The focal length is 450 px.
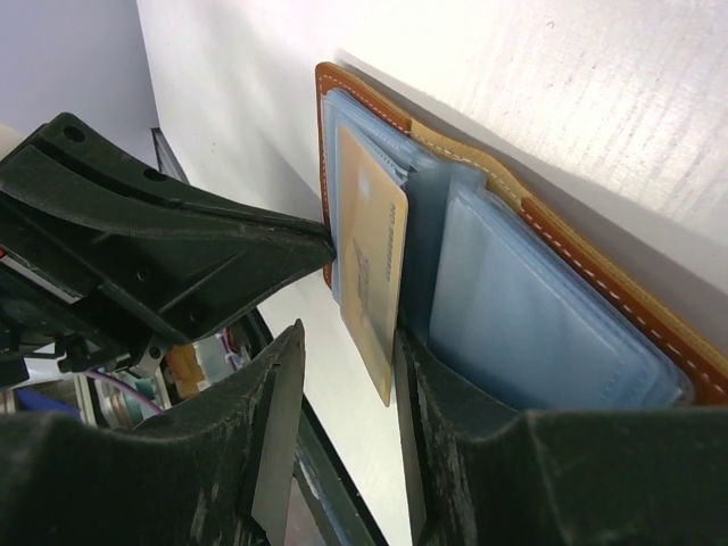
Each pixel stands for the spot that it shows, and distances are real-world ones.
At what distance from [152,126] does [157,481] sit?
0.670 m

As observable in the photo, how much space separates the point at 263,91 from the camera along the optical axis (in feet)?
0.752

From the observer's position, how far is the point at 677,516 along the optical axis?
1.15 inches

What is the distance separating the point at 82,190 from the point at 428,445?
159mm

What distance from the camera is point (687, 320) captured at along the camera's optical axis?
3.20 inches

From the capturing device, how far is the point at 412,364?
0.107 metres

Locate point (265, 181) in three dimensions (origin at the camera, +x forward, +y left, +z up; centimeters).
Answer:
(26.6, 6.1, 5.6)

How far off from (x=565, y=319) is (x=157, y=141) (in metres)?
0.667

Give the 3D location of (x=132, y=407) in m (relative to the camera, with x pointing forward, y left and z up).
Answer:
(2.214, 1.174, -0.662)

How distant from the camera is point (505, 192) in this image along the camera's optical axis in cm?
10.1

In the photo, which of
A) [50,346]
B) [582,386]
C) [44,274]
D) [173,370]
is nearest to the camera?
[582,386]

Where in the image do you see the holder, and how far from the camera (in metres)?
[592, 267], 0.085 metres

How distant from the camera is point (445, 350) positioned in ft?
0.401

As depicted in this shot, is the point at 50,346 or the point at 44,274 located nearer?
the point at 44,274

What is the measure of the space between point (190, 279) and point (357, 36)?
0.116m

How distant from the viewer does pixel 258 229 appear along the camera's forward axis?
7.12 inches

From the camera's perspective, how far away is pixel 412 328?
13.8 centimetres

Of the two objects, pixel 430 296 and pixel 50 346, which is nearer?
pixel 430 296
